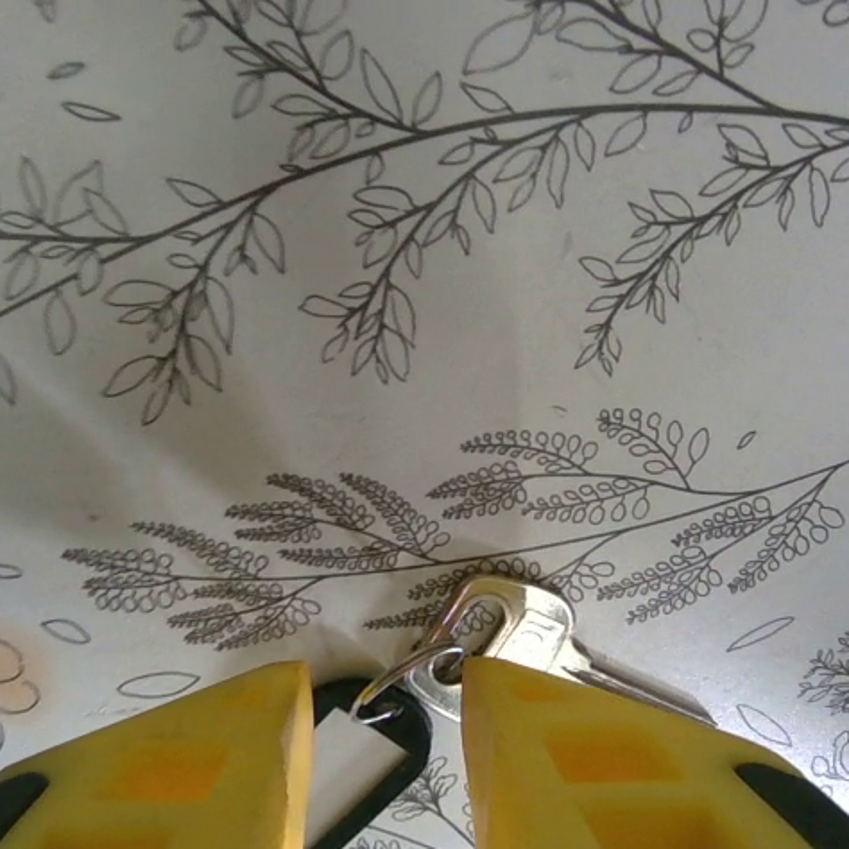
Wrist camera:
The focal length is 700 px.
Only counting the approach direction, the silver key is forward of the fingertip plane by 11 mm.
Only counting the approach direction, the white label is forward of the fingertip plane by 6 mm.
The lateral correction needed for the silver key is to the right.
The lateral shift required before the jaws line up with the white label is 5 mm to the left.
